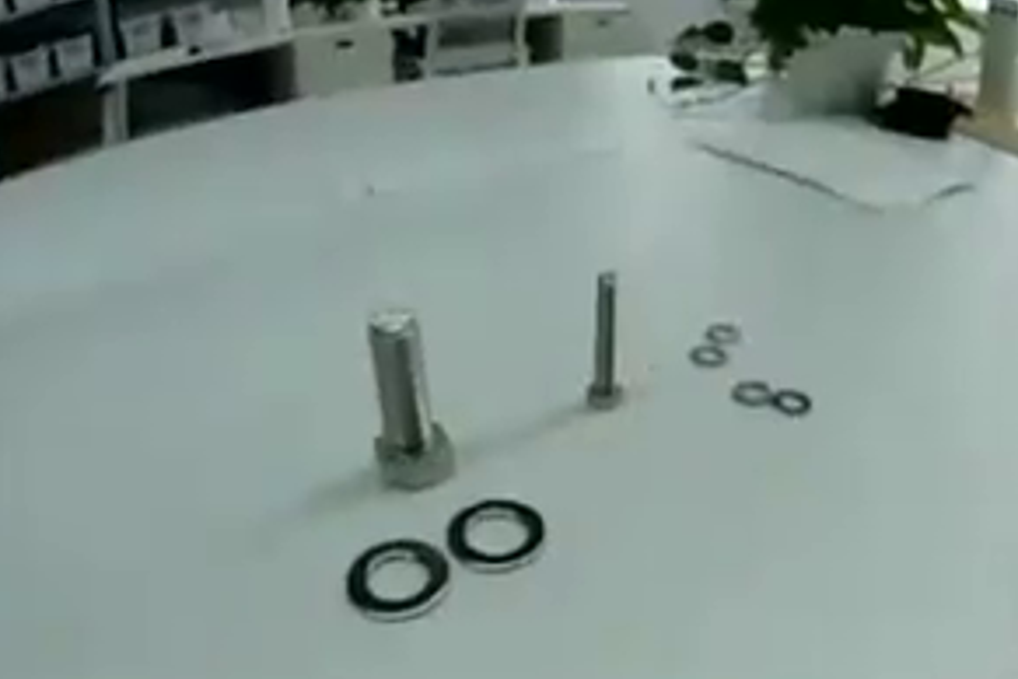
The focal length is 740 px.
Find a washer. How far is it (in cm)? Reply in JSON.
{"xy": [390, 607], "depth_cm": 23.9}
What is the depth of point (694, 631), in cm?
22.6
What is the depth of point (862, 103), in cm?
91.5
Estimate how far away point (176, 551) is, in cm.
26.3
